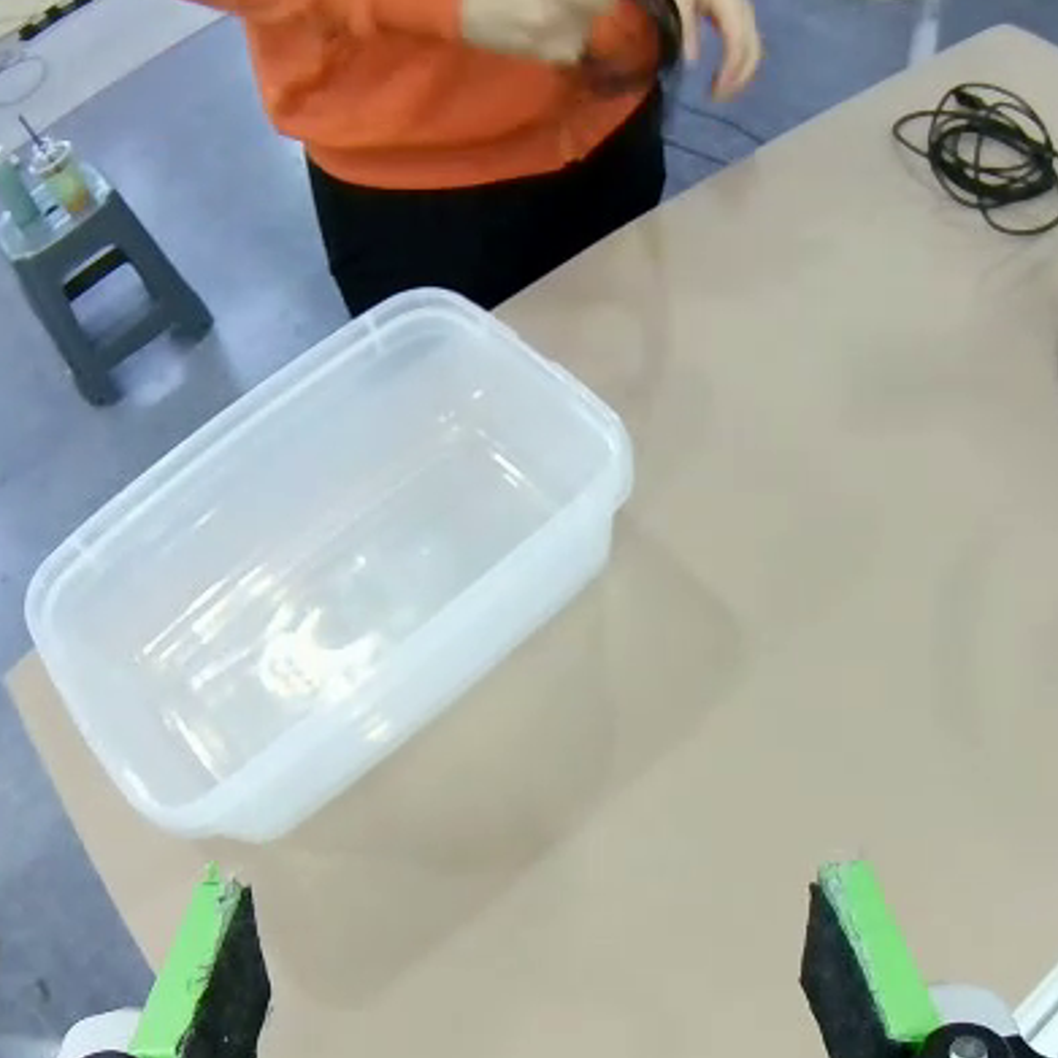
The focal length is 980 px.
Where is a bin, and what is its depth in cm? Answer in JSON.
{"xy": [336, 556], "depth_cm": 63.8}
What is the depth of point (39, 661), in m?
0.650
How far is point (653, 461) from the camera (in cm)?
65.0
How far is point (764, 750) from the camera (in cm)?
55.1
